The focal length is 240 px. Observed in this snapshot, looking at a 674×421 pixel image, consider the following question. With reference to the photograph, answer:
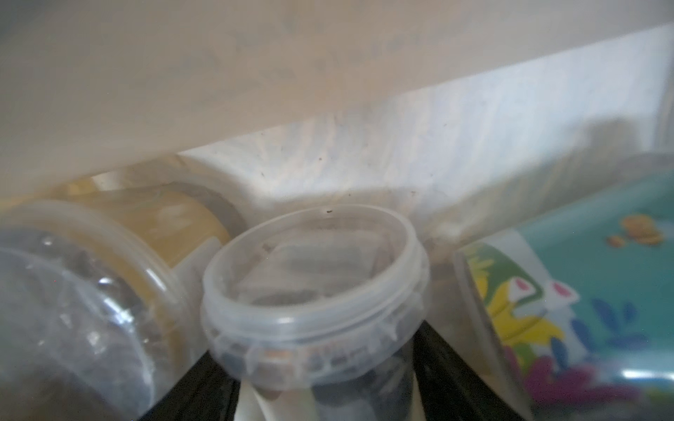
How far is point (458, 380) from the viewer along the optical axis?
0.211ft

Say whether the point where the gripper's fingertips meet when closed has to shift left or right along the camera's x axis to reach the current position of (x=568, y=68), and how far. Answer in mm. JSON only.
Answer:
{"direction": "right", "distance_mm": 77}

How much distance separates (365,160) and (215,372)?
0.288ft

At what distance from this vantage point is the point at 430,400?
0.082m

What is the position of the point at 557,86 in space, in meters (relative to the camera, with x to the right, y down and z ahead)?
(0.076, -0.037, 0.078)

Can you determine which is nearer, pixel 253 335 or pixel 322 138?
pixel 253 335

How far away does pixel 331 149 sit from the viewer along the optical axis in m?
0.103

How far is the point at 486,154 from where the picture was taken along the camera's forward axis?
88 mm

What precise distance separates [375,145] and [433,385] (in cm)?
8.4

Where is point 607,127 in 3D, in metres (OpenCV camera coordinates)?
(0.092, -0.024, 0.078)

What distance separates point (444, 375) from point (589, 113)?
92 millimetres

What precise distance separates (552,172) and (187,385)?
0.438 feet

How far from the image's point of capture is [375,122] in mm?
96

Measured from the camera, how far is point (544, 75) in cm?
7.8

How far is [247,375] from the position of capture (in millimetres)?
68

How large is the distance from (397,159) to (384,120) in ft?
0.050

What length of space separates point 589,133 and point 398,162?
6.2 cm

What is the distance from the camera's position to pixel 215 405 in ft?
0.256

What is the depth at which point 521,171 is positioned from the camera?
3.41 inches

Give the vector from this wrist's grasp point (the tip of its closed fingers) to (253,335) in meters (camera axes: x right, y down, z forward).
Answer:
(-0.023, -0.015, -0.026)

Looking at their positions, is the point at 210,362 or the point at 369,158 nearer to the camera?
the point at 210,362

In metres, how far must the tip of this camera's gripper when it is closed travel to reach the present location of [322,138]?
0.078

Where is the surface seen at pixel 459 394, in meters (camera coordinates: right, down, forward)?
(0.034, 0.047, 0.063)
